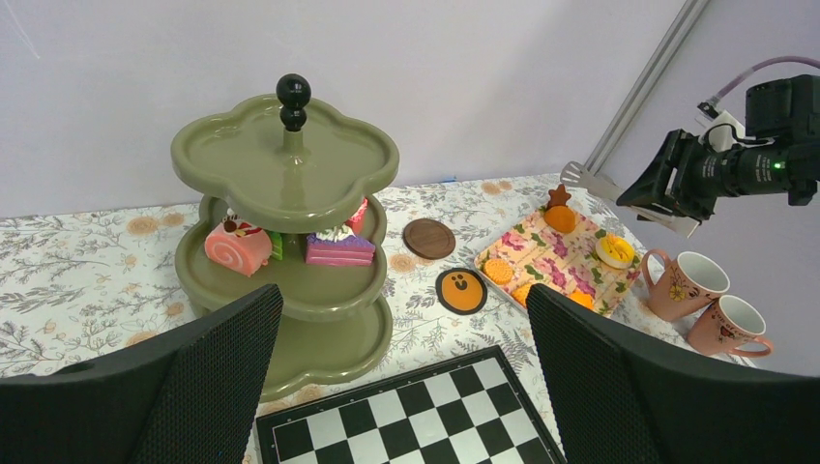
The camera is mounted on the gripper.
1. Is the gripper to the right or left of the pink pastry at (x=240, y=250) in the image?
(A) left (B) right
B
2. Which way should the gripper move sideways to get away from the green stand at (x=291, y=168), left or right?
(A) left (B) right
B
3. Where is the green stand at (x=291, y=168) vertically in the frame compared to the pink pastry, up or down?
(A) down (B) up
B
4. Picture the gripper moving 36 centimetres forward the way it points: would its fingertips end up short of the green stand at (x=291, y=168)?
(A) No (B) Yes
A
